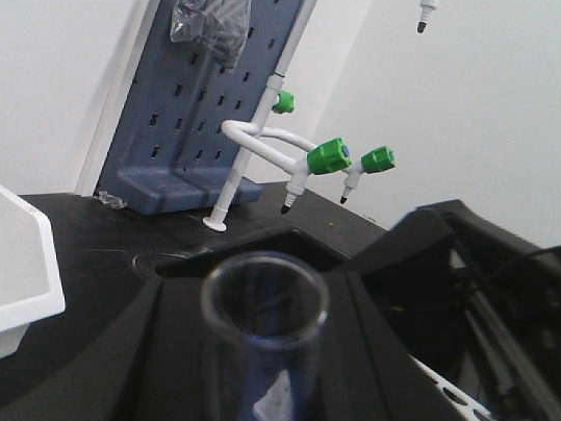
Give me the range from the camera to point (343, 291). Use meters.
0.109

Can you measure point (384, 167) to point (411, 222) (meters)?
0.464

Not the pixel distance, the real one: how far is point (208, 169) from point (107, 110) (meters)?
0.310

